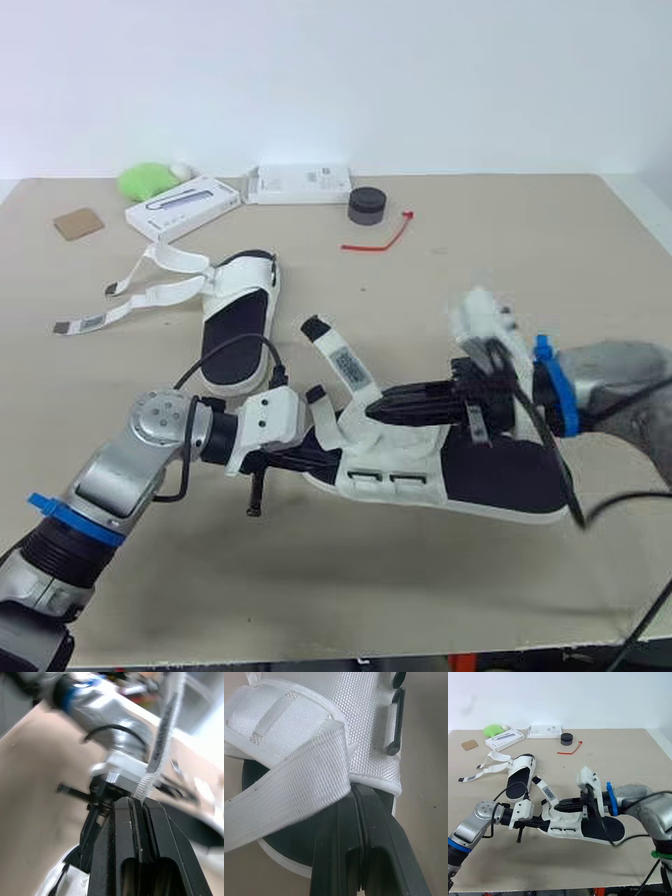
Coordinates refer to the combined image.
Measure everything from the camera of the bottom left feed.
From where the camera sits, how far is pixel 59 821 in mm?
231

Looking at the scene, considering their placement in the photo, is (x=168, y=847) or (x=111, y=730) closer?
(x=168, y=847)

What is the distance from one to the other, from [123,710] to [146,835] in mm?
216

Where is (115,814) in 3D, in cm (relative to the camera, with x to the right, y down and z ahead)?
(0.2, 1.2, 7.2)

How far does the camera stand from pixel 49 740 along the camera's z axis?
0.324m

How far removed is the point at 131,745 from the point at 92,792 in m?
0.073

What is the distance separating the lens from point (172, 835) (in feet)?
0.210

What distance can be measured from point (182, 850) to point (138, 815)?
21 millimetres

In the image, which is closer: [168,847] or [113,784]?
[168,847]

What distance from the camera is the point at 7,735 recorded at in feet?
0.942

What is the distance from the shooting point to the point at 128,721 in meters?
0.234

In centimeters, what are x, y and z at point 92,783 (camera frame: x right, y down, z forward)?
(-2.2, -0.1, 20.8)

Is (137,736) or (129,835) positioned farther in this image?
(137,736)

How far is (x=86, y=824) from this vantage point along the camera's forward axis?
0.188 metres

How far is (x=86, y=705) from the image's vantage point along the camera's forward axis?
22.8 cm

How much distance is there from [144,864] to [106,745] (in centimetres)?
19.9

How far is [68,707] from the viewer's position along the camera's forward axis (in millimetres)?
244
